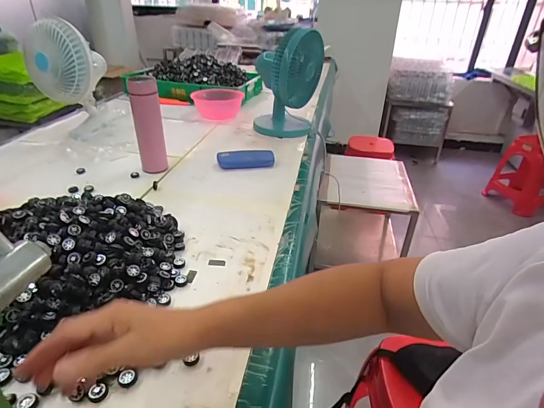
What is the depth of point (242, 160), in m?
0.900
